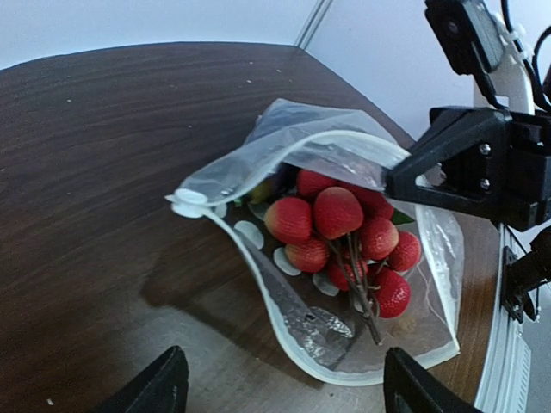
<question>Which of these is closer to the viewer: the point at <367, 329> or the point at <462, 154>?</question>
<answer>the point at <462, 154></answer>
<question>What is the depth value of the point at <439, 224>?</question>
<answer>16 centimeters</answer>
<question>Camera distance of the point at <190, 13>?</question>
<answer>44 centimeters</answer>
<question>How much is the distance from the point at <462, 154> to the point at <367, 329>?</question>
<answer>17 centimeters</answer>
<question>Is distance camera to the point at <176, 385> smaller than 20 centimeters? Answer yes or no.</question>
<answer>yes</answer>
